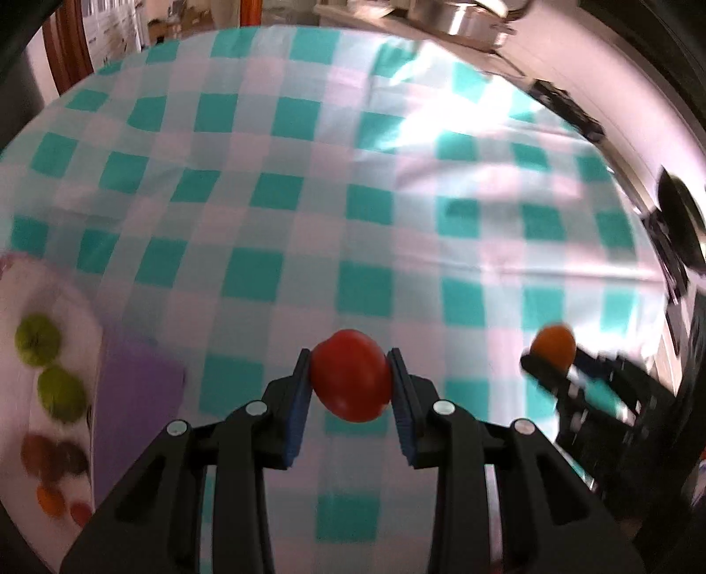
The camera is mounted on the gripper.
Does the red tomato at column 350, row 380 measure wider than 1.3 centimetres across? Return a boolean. true
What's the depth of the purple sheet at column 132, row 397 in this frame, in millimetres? Roughly 181 millimetres from the viewpoint.
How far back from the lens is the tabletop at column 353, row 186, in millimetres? Roughly 321 millimetres from the viewpoint.
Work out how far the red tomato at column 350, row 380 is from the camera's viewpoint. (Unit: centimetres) Roughly 10.1 centimetres from the viewpoint.
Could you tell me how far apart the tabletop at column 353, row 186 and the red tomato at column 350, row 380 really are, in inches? approx 10.8 inches
